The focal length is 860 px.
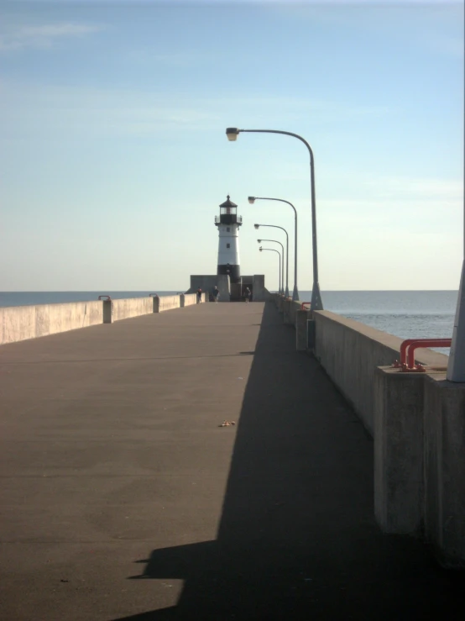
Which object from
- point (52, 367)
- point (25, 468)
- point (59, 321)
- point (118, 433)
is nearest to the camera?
point (25, 468)

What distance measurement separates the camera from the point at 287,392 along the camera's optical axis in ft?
46.1

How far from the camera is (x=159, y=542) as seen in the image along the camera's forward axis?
597cm

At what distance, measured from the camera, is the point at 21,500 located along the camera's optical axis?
278 inches

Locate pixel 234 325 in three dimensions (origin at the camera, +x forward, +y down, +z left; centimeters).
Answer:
(3728, 65, -9)

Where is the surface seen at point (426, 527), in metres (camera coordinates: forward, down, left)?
(5.78, 1.45, -1.30)

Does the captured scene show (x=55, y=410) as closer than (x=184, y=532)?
No

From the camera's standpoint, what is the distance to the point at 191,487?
7.58 meters

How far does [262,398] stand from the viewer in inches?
523

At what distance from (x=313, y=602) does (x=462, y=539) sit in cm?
103

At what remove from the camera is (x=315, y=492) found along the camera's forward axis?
24.5 feet

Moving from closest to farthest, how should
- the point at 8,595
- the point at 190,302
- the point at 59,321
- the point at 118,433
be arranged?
the point at 8,595, the point at 118,433, the point at 59,321, the point at 190,302

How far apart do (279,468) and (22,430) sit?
3545 mm

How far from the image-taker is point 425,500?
19.0 ft

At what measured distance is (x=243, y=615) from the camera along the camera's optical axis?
4.64 m

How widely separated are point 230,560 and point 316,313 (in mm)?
14790

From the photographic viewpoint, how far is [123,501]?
23.2ft

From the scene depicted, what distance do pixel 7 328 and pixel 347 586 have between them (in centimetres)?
2057

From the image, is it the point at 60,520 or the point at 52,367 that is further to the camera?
the point at 52,367

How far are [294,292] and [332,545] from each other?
1592 inches

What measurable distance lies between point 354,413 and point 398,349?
322 centimetres

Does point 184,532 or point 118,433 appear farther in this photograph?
point 118,433

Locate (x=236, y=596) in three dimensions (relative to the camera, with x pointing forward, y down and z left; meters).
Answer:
(4.93, 1.63, -0.02)
